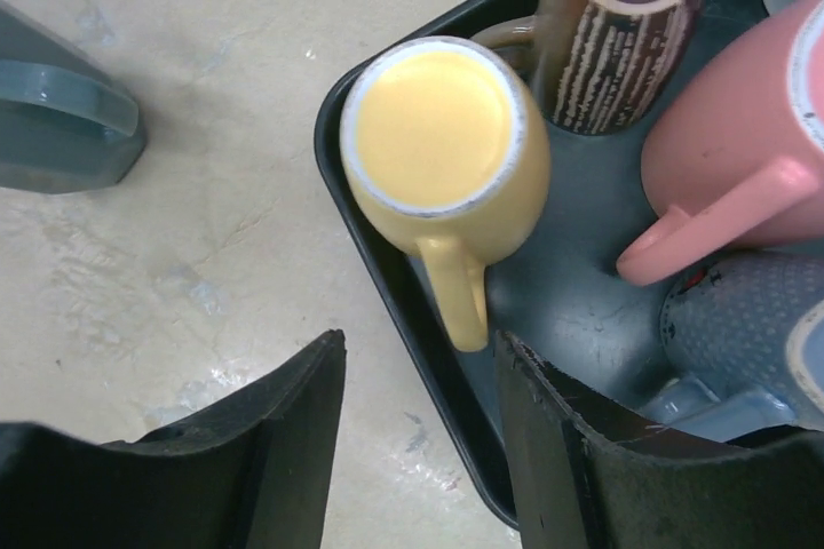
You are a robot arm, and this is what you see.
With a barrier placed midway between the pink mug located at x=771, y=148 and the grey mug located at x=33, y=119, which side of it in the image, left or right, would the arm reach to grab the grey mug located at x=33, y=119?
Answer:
Left.
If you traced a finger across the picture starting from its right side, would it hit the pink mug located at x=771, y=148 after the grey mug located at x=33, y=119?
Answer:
No.
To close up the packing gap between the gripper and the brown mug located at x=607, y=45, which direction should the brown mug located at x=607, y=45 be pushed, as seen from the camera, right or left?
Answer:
Left.
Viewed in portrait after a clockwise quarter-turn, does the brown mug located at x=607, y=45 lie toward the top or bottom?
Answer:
Bottom.
